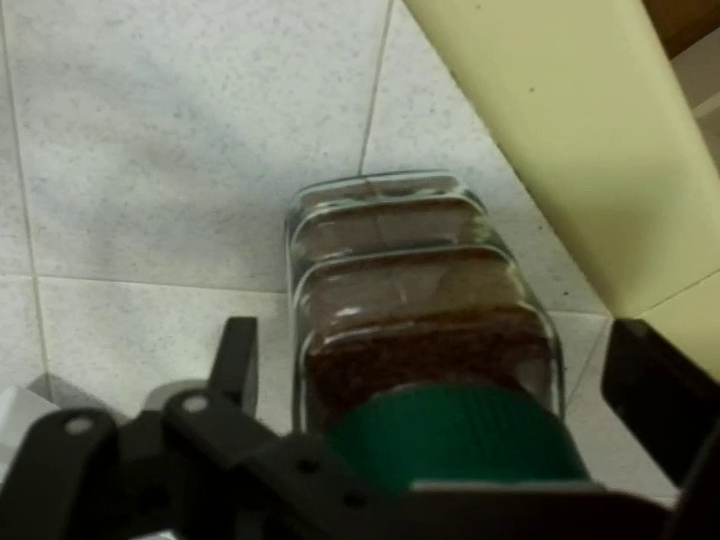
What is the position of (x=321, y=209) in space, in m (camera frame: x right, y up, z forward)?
(-0.011, 0.018, 0.188)

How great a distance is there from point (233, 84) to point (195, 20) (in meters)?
0.020

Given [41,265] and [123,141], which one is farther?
[41,265]

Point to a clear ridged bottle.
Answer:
(416, 279)

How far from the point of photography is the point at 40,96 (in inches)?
7.23

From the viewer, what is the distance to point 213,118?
19.4 cm

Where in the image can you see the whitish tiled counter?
(161,129)

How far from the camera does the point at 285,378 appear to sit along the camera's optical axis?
256 millimetres

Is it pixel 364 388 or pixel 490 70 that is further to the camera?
pixel 490 70

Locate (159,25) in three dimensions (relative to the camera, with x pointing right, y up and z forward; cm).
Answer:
(-5.6, 6.9, 17.8)

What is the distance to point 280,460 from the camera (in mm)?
92

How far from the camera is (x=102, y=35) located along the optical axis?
0.581ft

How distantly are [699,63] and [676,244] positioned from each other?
1004 millimetres

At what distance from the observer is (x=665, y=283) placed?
0.810ft

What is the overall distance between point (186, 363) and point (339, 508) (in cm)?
17.5

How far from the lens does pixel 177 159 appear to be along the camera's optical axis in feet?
0.656

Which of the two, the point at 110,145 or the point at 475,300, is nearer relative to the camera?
the point at 475,300

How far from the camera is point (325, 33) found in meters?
0.185

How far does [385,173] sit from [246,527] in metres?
0.138
